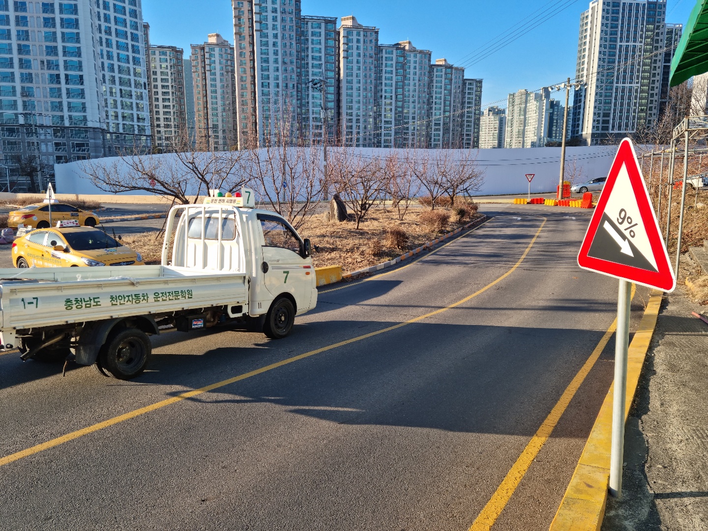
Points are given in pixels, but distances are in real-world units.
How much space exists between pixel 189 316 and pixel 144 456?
2.99 meters

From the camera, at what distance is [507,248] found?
849 inches

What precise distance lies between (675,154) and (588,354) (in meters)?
10.4

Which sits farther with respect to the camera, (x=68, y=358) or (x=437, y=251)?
(x=437, y=251)

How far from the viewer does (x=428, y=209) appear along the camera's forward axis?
109 ft

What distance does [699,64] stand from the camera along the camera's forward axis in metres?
5.95

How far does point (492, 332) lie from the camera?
9367mm

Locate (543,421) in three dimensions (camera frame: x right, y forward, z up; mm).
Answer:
(2069, 5562, -1709)

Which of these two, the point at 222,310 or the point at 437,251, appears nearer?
the point at 222,310

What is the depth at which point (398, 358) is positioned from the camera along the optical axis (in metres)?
7.77

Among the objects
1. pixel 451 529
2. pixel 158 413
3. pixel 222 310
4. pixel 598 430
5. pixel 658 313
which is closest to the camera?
pixel 451 529

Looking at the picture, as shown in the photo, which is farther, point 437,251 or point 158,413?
point 437,251

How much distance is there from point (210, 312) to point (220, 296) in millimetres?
333

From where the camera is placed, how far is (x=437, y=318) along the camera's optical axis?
10.5 m

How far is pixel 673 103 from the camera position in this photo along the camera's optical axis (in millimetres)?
51844

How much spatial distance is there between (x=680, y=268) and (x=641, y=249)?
42.5ft

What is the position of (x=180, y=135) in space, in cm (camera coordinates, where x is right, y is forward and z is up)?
(-762, 2234, 570)

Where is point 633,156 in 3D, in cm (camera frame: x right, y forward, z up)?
(178, 325, 70)

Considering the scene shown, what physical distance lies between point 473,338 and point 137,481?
20.2 ft

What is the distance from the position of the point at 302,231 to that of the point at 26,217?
49.8 ft

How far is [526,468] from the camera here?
4.56 metres

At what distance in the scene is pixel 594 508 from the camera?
3.53m

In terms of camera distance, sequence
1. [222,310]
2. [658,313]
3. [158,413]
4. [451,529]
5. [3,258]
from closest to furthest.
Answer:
[451,529]
[158,413]
[222,310]
[658,313]
[3,258]
